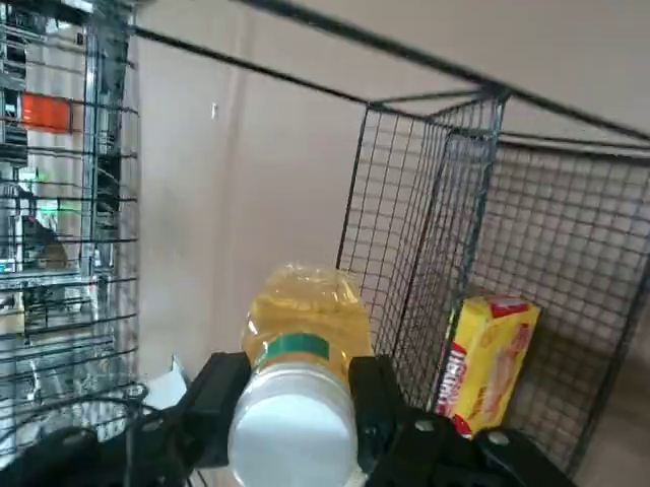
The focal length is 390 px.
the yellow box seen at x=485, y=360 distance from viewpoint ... 12.8 in
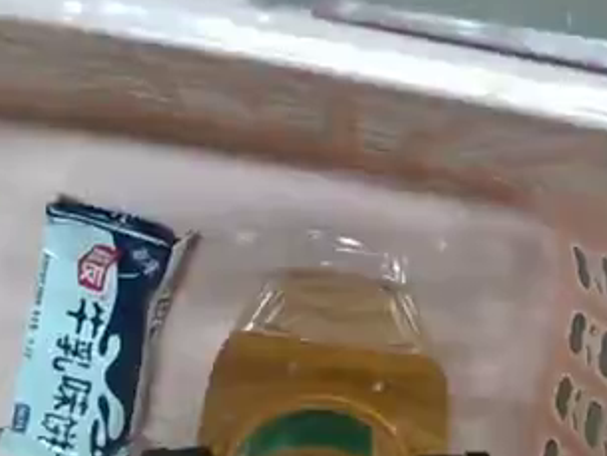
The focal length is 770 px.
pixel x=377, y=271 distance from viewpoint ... 10.6 in
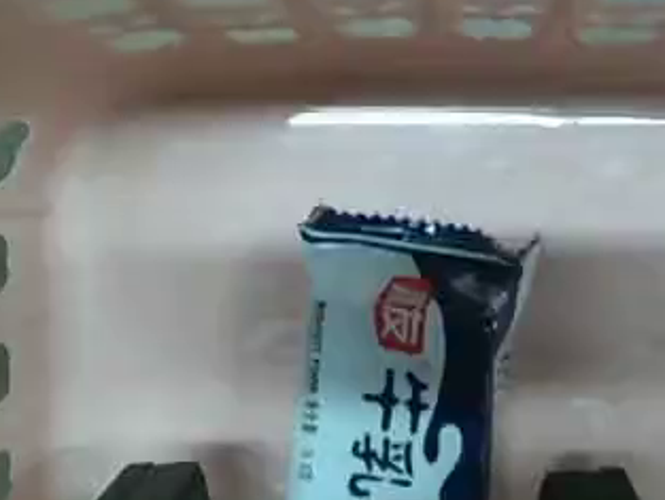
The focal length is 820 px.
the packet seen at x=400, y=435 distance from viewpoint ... 6.2 in
